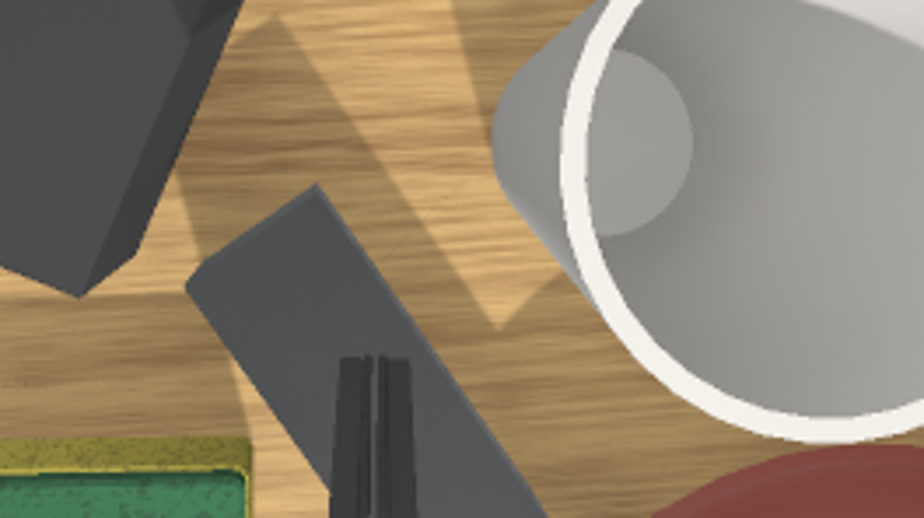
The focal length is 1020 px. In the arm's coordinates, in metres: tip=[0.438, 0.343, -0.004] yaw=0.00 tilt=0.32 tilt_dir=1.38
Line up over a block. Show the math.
Block: at (292, 355)
Where the gripper would land: (361, 352)
Error right in the picture ~ -0.013 m
Error up in the picture ~ -0.001 m
Picture right, in the arm's axes = (cos(yaw), sin(yaw)) = (cos(0.00), sin(0.00)) = (1.000, 0.000)
Picture up, in the arm's axes = (-sin(yaw), cos(yaw)) = (0.000, 1.000)
Move = error right * picture right + error up * picture up = -0.013 * (1.000, 0.000) + (-0.001) * (0.000, 1.000) = (-0.013, -0.001) m
New position = tip + move = (0.438, 0.343) + (-0.013, -0.001) = (0.425, 0.342) m
Distance to move = sqrt((-0.013)**2 + (-0.001)**2) = 0.013 m
Already lined up (within 0.02 m)? 0.013 < 0.02, so yes
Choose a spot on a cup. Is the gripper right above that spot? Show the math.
Cup: at (813, 159)
Where the gripper would land: (361, 352)
Error right in the picture ~ 0.078 m
Error up in the picture ~ 0.038 m
Picture right, in the arm's axes = (cos(yaw), sin(yaw)) = (cos(0.00), sin(0.00)) = (1.000, 0.000)
Picture up, in the arm's axes = (-sin(yaw), cos(yaw)) = (0.000, 1.000)
Move = error right * picture right + error up * picture up = 0.078 * (1.000, 0.000) + 0.038 * (0.000, 1.000) = (0.078, 0.038) m
New position = tip + move = (0.438, 0.343) + (0.078, 0.038) = (0.516, 0.381) m
Distance to move = sqrt(0.078**2 + 0.038**2) = 0.087 m
Lined up (within 0.02 m)? 0.087 >= 0.02, so no
